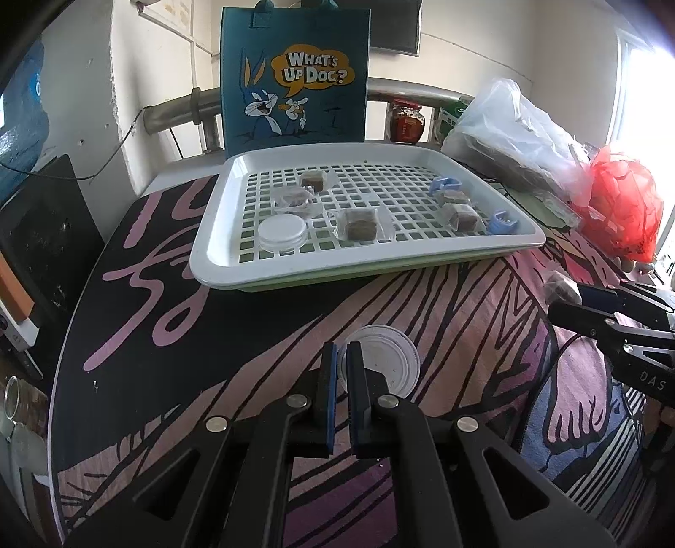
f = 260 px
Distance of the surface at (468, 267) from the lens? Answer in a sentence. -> The picture puts the surface at (468, 267) at a depth of 20.8 cm.
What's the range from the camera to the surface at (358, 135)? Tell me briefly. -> The depth of the surface at (358, 135) is 42.2 cm.
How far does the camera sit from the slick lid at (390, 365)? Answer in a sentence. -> Along the camera's viewing axis, the slick lid at (390, 365) is 12.5 cm out.
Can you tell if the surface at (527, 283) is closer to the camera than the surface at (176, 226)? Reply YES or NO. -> YES
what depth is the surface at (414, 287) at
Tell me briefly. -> The surface at (414, 287) sits 18.8 cm from the camera.
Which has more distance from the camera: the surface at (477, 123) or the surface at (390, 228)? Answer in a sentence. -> For the surface at (390, 228) versus the surface at (477, 123), the deeper object is the surface at (477, 123).
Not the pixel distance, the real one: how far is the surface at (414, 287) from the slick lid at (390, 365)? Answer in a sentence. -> The vector from the surface at (414, 287) to the slick lid at (390, 365) has a length of 8.0 cm.
